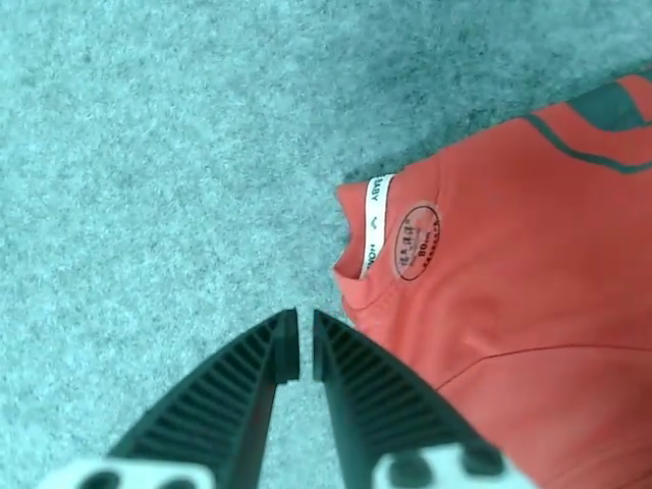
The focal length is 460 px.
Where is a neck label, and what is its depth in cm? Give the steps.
Location: (374, 227)
Edge pixels: (366, 273), (381, 176)
Span in pixels = √((381 − 366)² + (273 − 176)²) = 98 px
Physical span ≈ 4.6 cm
Depth = focal length × physical span ÷ span in pixels = 460 × 4.6 ÷ 98 = 21.6 cm
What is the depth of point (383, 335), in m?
0.20
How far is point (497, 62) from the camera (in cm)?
20.8
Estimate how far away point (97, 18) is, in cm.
23.3
